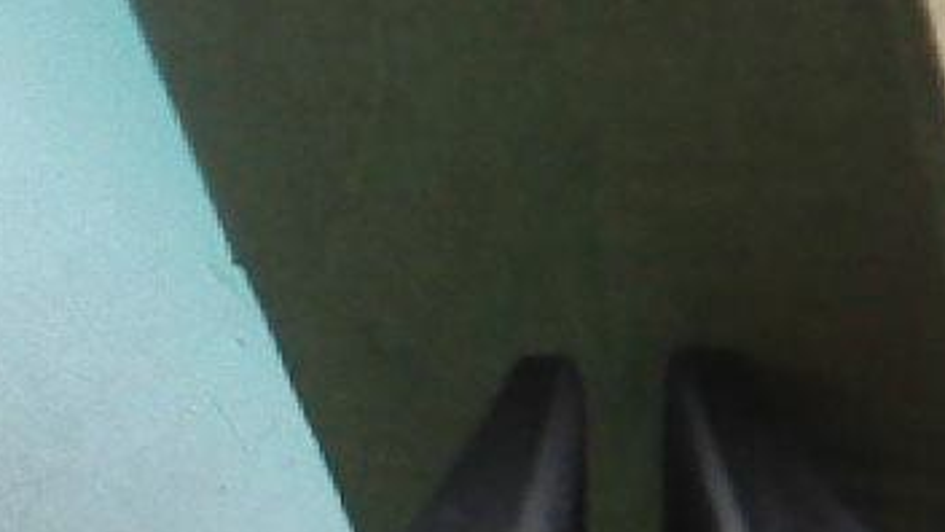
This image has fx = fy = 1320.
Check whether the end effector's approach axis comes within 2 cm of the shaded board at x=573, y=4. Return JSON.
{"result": false}
